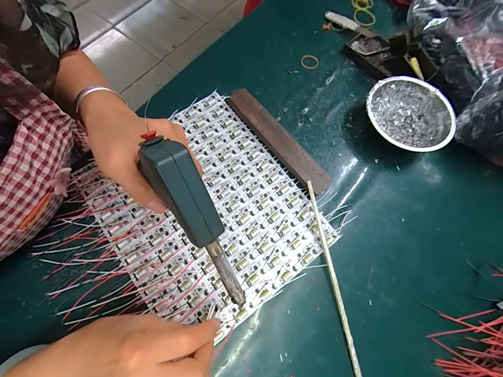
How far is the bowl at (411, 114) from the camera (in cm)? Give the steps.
Edge pixels: (367, 114), (455, 114)
Actual size ≈ 13.6 cm
Size in the image = 455 − 367 = 88 px
Focal length ≈ 220 px
Depth = focal length × actual size / size in the image = 220 × 13.6 / 88 = 34.0 cm
